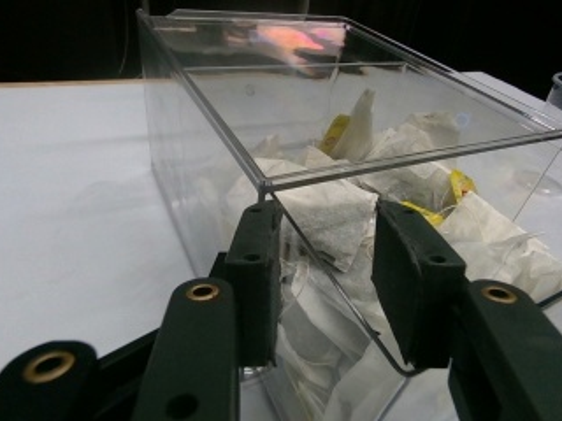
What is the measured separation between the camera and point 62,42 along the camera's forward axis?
4.824 ft

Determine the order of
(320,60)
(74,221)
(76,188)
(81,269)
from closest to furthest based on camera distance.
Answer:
(81,269) → (74,221) → (76,188) → (320,60)

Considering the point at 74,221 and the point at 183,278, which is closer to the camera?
the point at 183,278

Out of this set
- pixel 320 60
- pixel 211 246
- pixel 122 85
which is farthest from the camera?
pixel 122 85

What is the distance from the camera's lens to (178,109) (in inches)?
7.22

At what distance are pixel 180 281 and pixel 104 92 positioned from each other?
26.2 cm

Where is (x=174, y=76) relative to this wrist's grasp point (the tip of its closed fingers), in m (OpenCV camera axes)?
(-0.062, -0.068, 0.064)

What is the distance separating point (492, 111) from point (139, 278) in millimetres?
205

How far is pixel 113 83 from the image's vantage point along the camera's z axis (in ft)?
1.317

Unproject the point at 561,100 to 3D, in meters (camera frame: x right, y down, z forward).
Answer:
(0.229, -0.090, 0.302)

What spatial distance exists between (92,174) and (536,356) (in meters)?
0.288

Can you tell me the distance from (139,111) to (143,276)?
0.672 ft

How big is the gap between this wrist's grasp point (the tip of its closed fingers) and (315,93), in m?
0.226

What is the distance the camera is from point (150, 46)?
210 millimetres

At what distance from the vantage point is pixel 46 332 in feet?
0.593

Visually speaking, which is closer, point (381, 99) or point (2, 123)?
point (381, 99)

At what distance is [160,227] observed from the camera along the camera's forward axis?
0.807ft

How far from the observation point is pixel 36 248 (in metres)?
0.219

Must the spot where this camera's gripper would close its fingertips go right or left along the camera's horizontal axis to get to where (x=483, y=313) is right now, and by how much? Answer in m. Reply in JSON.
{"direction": "right", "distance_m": 0.020}

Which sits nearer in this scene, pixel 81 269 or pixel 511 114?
pixel 511 114

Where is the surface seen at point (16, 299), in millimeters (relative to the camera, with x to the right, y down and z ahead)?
(-132, 44, 192)

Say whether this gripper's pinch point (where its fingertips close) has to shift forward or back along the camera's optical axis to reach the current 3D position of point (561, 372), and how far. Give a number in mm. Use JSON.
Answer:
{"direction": "back", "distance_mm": 62}

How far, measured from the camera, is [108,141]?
31.5cm

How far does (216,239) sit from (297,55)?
17.9 cm

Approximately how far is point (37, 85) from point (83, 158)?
15.0cm

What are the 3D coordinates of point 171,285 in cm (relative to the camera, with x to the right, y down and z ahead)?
(-6.0, 4.1, 21.2)

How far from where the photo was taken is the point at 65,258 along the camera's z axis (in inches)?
8.50
